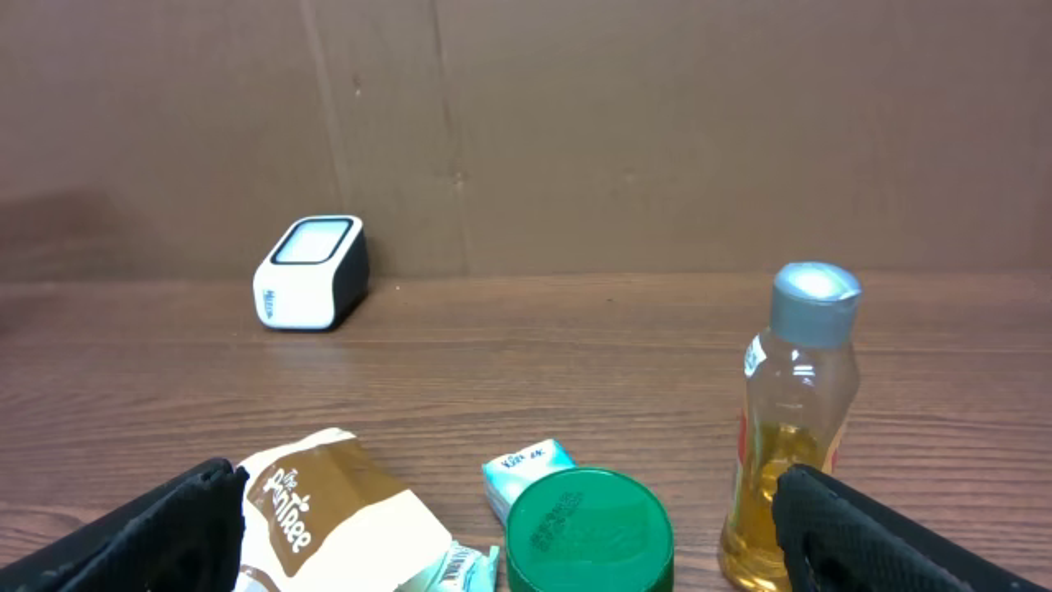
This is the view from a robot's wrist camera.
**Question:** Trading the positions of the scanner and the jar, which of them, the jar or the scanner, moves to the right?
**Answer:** The scanner

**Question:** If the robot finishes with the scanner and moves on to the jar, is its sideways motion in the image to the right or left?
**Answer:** Right

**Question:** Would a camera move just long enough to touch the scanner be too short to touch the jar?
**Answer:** No

